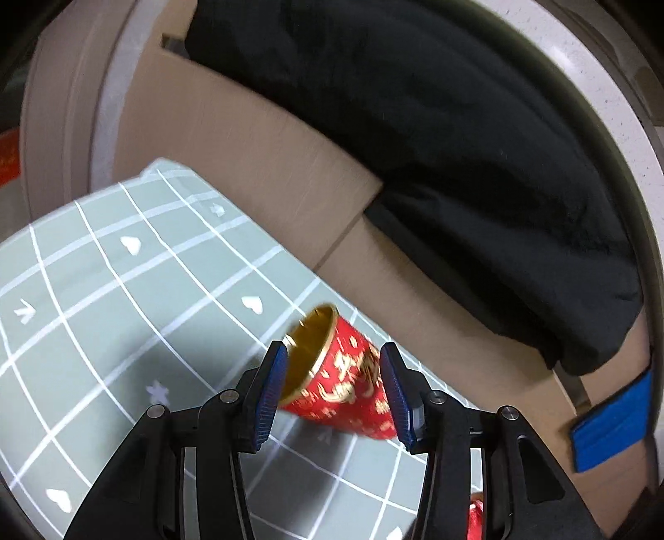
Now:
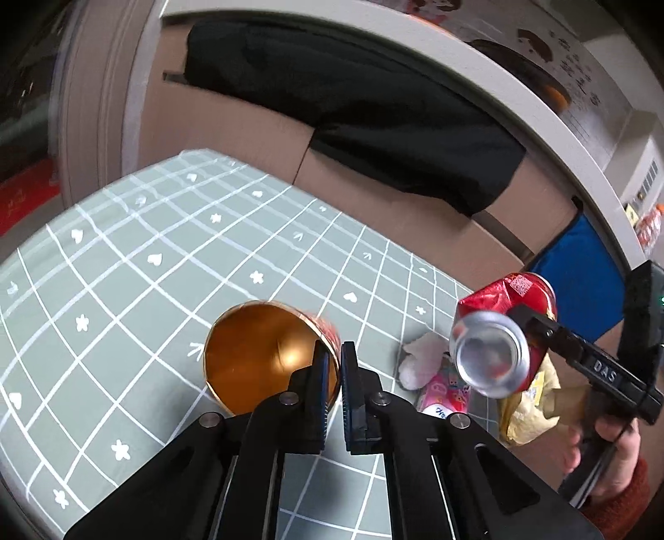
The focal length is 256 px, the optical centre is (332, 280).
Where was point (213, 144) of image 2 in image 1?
[201, 163]
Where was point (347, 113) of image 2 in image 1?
[461, 180]
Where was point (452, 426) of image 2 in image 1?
on the gripper
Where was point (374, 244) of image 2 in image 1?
hidden
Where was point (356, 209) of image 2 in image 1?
[412, 336]
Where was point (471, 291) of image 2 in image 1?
hidden
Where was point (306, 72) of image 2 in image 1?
[399, 72]
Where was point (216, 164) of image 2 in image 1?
[189, 210]
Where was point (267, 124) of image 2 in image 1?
[296, 150]
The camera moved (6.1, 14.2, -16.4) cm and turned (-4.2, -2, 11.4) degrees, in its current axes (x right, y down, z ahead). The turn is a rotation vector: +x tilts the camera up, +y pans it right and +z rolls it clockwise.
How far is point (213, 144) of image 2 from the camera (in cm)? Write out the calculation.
In image 1: (201, 163)
Lens distortion: too large to triangulate
Depth by eye ≈ 42.3 cm
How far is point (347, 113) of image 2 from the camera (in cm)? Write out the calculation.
In image 1: (461, 180)
Lens distortion: too large to triangulate
Depth by eye ≈ 31.6 cm
